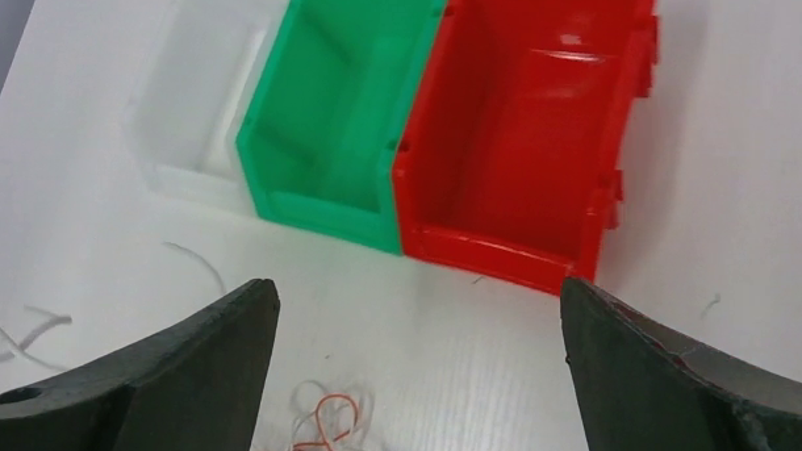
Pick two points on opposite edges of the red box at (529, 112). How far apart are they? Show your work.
Real span: about 11.9 cm
Edges: (419, 84), (622, 136)
Span in the image = sqrt((622 - 419)^2 + (136 - 84)^2) = 210 px
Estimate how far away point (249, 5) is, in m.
0.479
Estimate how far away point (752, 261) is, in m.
0.316
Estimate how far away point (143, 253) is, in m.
0.492
